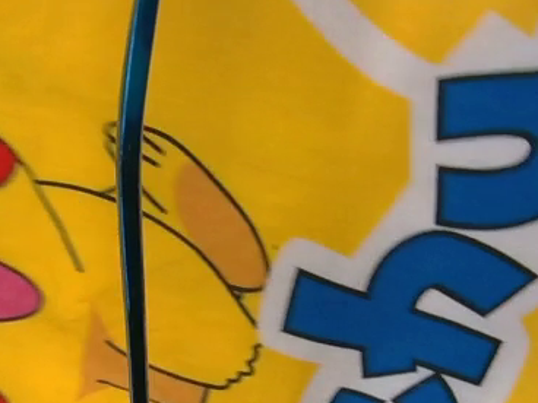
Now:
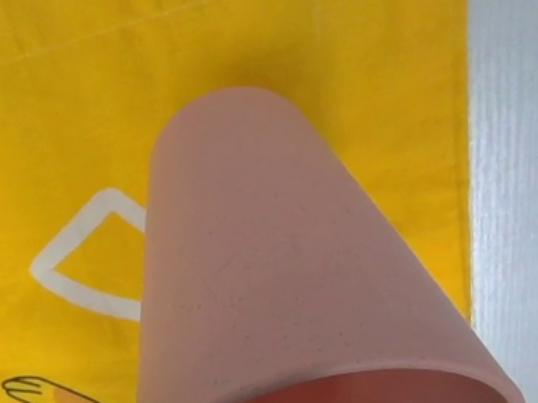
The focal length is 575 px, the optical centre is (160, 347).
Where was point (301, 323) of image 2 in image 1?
out of view
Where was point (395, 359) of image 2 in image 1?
out of view
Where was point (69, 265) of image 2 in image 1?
out of view
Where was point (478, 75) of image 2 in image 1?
out of view
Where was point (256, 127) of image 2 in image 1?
out of view
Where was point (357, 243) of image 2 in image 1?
out of view
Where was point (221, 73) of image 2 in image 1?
out of view
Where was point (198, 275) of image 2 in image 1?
out of view
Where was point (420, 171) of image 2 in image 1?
out of view
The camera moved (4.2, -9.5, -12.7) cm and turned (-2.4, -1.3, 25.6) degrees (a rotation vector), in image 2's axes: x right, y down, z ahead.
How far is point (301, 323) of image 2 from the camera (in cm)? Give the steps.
Same point in image 1: out of view, so can't triangulate
Depth by eye ≈ 11.0 cm
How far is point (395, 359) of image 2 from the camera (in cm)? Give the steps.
Same point in image 1: out of view, so can't triangulate
Depth by eye ≈ 9.9 cm
